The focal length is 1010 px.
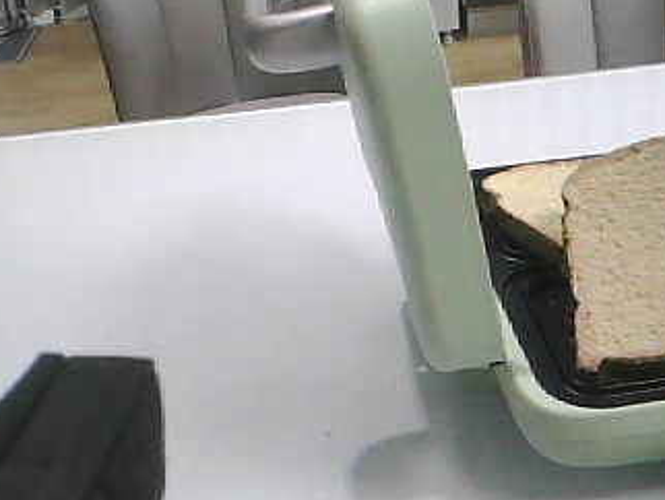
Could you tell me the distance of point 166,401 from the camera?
56.0 cm

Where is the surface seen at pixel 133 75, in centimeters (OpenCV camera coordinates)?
(-31.3, -27.6, 162.9)

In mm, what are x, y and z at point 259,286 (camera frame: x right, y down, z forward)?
(-46, 23, 656)

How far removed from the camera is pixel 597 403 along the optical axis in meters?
0.424

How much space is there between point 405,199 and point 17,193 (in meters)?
0.526

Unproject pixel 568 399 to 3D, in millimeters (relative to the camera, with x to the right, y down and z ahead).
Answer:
(101, 64, 429)

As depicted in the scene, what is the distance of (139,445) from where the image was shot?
0.096 meters

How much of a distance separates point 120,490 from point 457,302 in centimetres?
30.2

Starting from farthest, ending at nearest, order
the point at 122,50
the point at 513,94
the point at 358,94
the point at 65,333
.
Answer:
the point at 122,50 > the point at 513,94 > the point at 65,333 > the point at 358,94

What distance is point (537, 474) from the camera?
18.73 inches

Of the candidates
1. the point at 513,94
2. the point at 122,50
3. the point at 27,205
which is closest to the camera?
the point at 27,205

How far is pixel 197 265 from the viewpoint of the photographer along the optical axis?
2.258ft

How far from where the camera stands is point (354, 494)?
480mm

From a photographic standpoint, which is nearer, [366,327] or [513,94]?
[366,327]

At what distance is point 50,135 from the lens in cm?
91.1

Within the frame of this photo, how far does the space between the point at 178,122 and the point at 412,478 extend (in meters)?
0.515

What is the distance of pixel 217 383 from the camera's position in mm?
570

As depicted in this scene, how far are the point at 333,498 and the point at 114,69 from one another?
4.123 feet

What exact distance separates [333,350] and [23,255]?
25.6 cm

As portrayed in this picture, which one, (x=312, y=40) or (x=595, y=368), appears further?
(x=595, y=368)

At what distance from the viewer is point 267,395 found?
55.4 centimetres

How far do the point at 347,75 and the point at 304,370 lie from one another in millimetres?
233

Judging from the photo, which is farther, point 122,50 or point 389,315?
point 122,50
